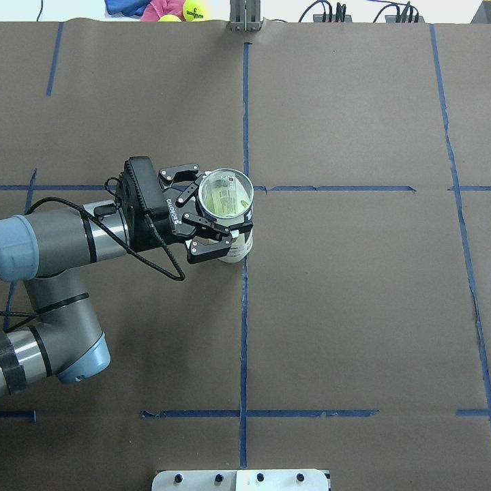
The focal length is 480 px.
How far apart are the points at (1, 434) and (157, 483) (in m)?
0.26
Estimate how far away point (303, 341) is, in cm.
79.7
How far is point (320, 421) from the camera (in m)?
0.76
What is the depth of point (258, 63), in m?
1.00
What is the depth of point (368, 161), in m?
0.92
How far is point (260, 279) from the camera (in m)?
0.83
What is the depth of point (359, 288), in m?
0.83
